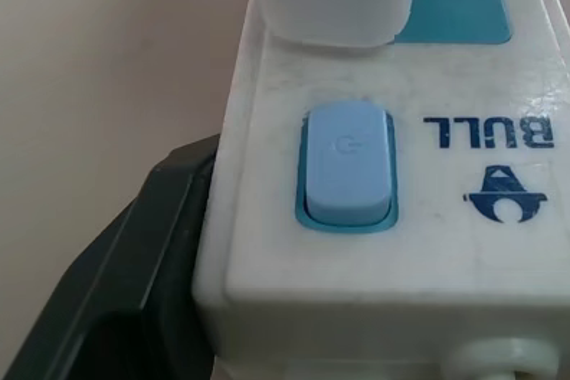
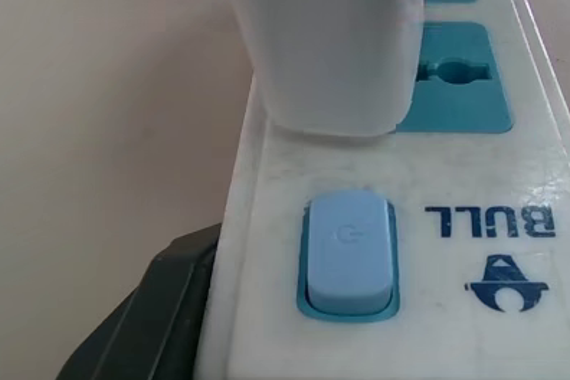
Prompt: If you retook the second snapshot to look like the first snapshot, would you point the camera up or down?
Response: Down

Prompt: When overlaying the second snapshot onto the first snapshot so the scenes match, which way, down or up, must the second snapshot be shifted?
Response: Up

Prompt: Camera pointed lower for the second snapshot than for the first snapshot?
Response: No

